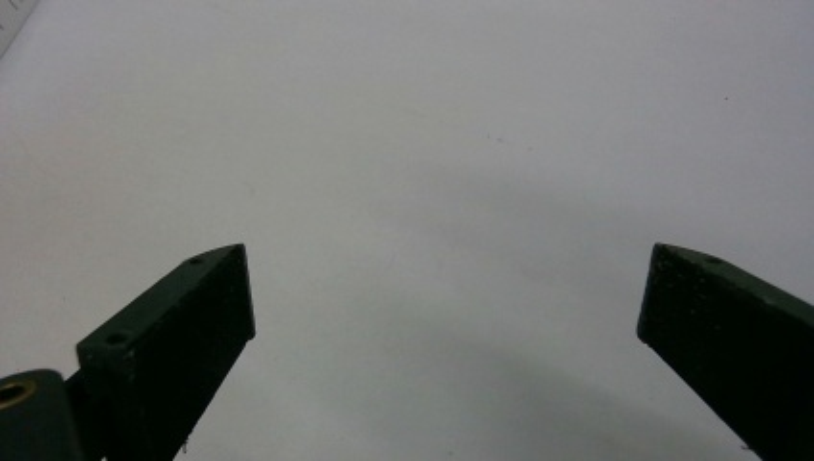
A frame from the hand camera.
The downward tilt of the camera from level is 53°.
